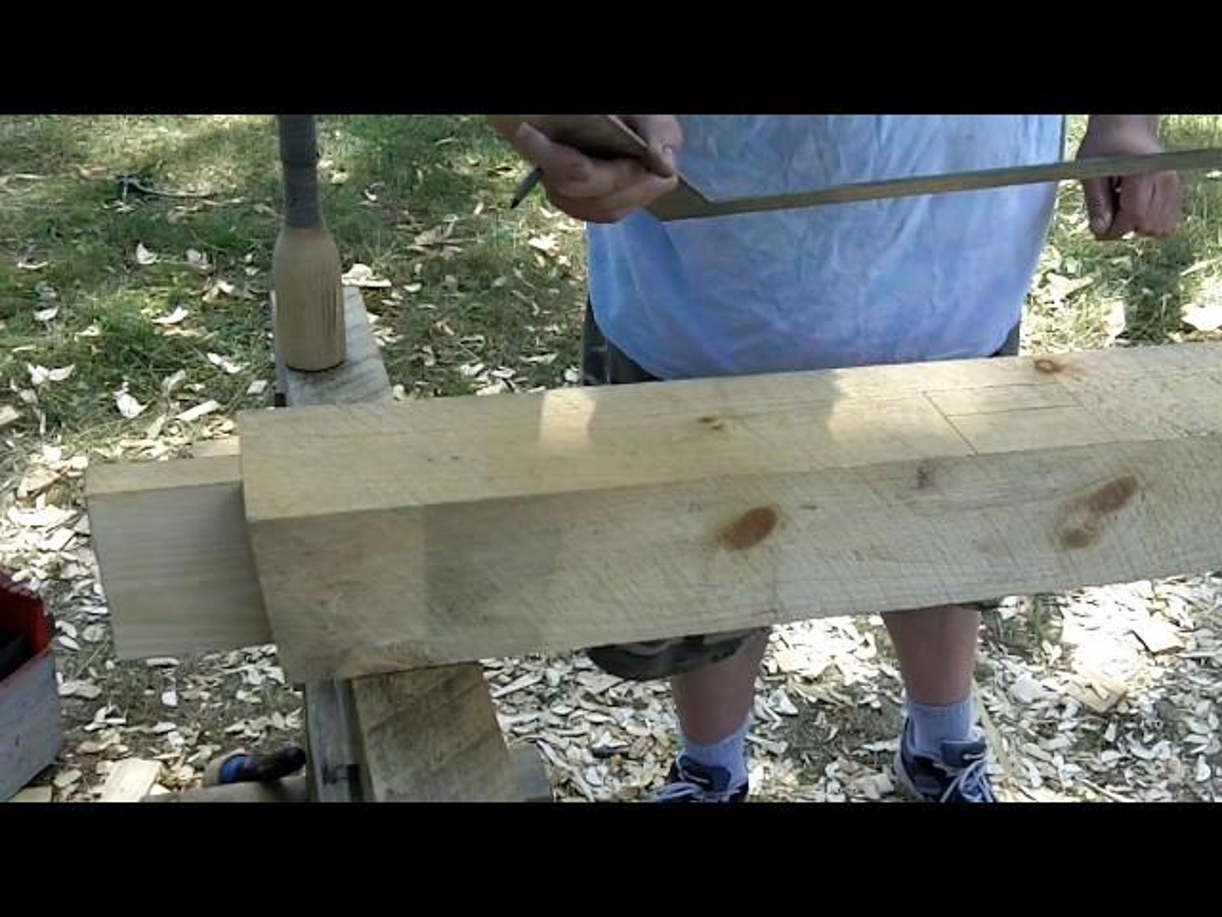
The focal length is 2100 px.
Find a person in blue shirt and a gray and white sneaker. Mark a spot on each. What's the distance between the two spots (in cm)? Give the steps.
Person in blue shirt: at (821, 327), depth ≈ 211.6 cm
Gray and white sneaker: at (946, 772), depth ≈ 272.9 cm
Difference across the image ≈ 58.5 cm
Depth difference = 272.9 - 211.6 = 61.3 cm
Total distance = √(difference across the image² + depth difference²) = √(58.5² + 61.3²) = 84.7 cm
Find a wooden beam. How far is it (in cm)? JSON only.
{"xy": [396, 705], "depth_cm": 174.9}
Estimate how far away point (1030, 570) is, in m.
1.73
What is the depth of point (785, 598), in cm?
168.7
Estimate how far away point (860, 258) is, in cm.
209.4
